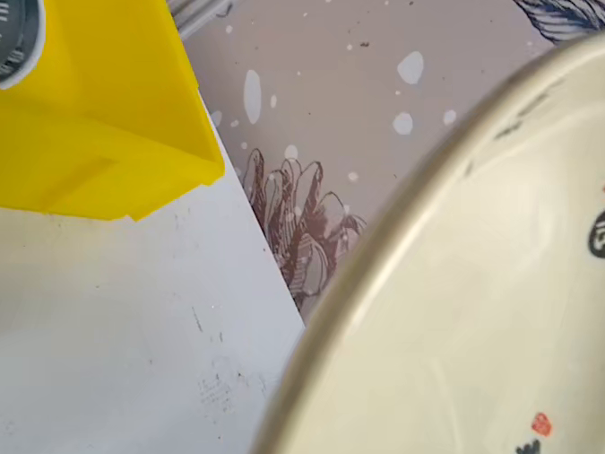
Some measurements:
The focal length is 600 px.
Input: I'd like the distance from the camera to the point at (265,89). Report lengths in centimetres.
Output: Roughly 77.9 centimetres from the viewpoint.
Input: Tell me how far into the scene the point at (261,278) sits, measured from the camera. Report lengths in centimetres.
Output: It's 66.5 centimetres away.
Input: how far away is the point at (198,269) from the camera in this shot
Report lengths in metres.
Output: 0.547 metres, roughly.
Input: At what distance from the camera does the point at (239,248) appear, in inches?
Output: I'd estimate 25.3 inches.
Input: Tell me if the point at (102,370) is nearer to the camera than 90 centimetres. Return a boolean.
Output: true
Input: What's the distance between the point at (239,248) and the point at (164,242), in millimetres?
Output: 138 millimetres
